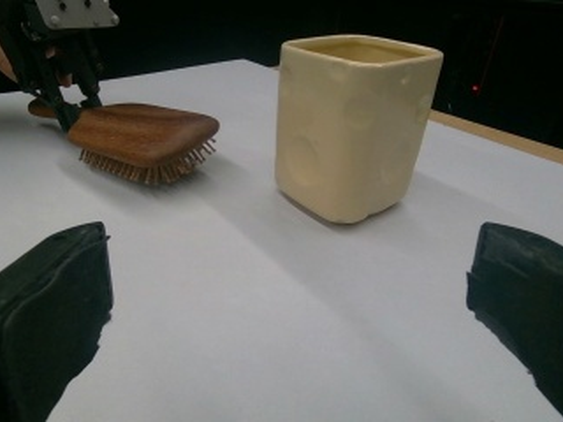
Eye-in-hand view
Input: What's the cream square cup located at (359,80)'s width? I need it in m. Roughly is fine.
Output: approximately 0.10 meters
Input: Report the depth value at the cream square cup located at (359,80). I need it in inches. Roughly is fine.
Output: approximately 8 inches
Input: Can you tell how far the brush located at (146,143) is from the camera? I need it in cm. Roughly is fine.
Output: approximately 29 centimeters
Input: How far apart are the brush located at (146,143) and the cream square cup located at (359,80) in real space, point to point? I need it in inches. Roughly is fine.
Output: approximately 6 inches
